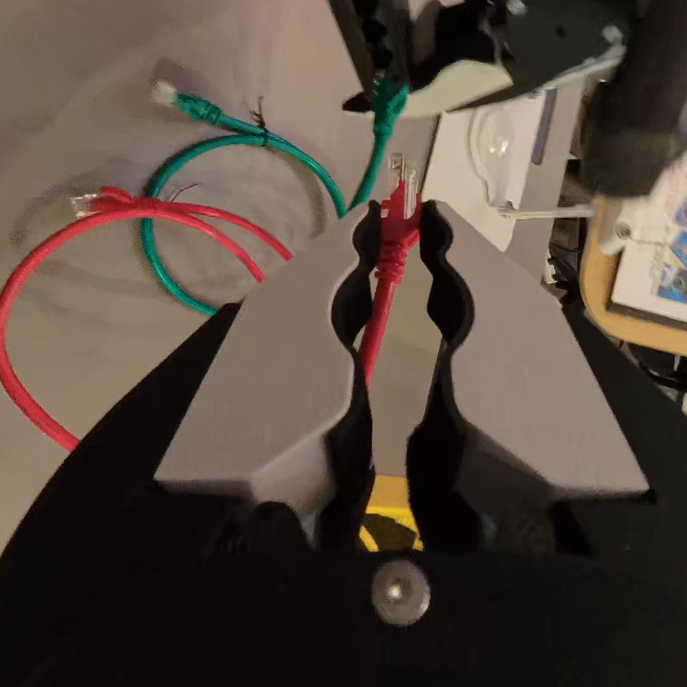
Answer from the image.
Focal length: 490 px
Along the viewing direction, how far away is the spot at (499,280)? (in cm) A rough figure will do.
Depth: 10 cm.
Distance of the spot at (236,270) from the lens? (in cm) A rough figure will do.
Somewhere near 34 cm.
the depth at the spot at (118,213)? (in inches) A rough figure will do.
10 in from the camera.
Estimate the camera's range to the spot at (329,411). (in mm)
77 mm from the camera.
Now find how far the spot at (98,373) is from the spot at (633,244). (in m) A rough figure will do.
About 0.37 m, straight-line.
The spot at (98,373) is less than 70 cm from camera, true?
yes
